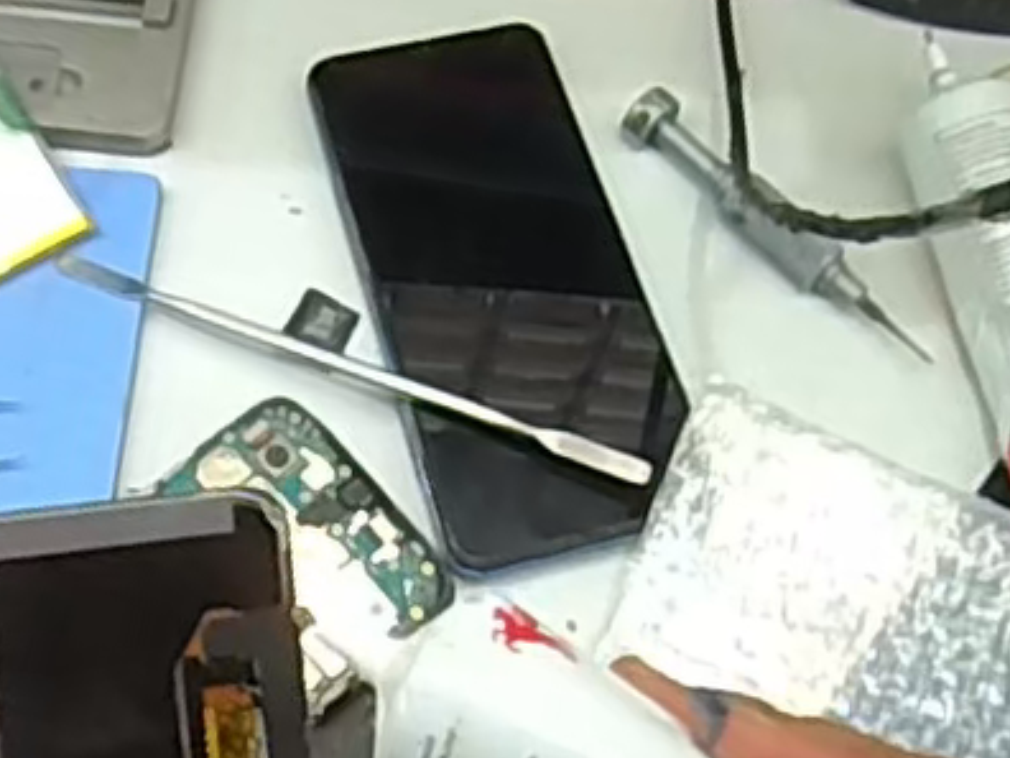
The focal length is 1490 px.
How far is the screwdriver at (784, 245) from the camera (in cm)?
42.4
